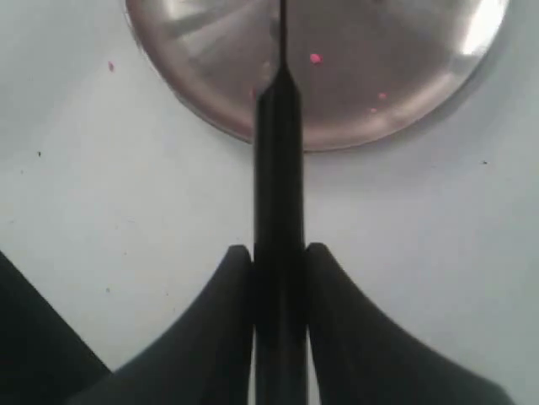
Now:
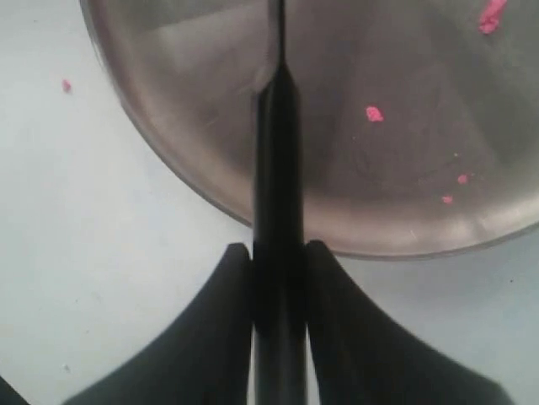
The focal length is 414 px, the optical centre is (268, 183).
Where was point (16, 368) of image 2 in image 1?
[70, 296]
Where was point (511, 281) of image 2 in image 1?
[430, 175]
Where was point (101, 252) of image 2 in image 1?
[139, 191]
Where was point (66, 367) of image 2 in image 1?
[111, 289]
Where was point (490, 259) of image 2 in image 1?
[412, 160]
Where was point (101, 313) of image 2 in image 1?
[139, 239]
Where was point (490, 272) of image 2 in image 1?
[414, 170]
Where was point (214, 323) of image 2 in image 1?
on the gripper
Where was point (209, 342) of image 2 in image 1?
on the gripper
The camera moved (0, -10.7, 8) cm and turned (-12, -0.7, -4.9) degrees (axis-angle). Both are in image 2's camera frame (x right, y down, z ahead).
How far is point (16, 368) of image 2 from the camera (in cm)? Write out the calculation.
In image 1: (70, 296)
Lens distortion: small
With the camera's turn undone = (70, 296) rotated by (12, 0.7, 4.9) degrees = (77, 190)
Parallax in y = 190 - 368 = -178 px
Pixels from centre = 190 - 183 = 7 px
Depth = (focal length × move down - pixels from centre × move ahead) / parallax = (414 × (-10.7) - 7 × 8) / (-178) = (-4429.8 - 56) / (-178) = -4485.8 / (-178) = 25.2 cm
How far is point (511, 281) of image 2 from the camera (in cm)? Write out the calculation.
In image 1: (430, 175)
Lens distortion: small
With the camera's turn undone = (430, 175) rotated by (12, 0.7, 4.9) degrees = (444, 101)
Parallax in y = 101 - 281 = -180 px
Pixels from centre = 101 - 183 = -82 px
Depth = (focal length × move down - pixels from centre × move ahead) / parallax = (414 × (-10.7) - (-82) × 8) / (-180) = (-4429.8 - (-656)) / (-180) = -3773.8 / (-180) = 21.0 cm
